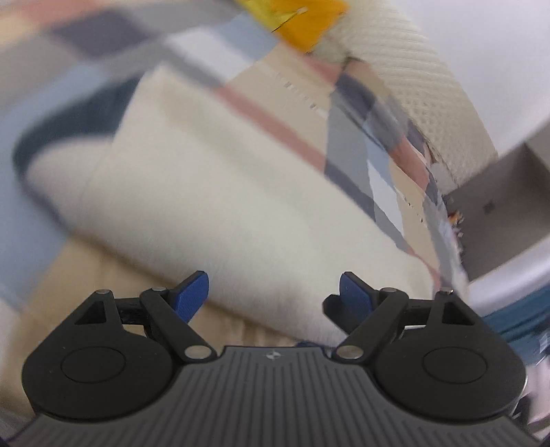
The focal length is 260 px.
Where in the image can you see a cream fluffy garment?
(213, 192)

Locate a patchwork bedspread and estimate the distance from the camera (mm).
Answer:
[261,102], 464 mm

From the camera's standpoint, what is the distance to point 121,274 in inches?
6.86

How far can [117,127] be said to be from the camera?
0.236 metres

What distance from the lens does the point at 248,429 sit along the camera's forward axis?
36 mm

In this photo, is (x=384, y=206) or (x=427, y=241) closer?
(x=384, y=206)

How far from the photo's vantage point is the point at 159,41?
1.177 feet

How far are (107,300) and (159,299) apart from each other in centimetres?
2.2

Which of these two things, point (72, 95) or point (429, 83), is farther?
point (429, 83)

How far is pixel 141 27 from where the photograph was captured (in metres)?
0.344

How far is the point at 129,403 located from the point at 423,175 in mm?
1160

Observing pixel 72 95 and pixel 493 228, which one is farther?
pixel 493 228

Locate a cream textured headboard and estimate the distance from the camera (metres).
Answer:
(419,82), 1.006 metres

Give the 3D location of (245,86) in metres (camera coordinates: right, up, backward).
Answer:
(-0.060, 0.256, -0.463)

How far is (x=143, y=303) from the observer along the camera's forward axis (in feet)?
0.277

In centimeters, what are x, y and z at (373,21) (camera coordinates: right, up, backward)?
(44.9, 89.1, -87.2)

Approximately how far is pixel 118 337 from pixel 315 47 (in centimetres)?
125.4

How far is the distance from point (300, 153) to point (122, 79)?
0.323 m

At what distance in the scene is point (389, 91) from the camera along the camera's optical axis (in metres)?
1.040

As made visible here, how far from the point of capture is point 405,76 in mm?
1006
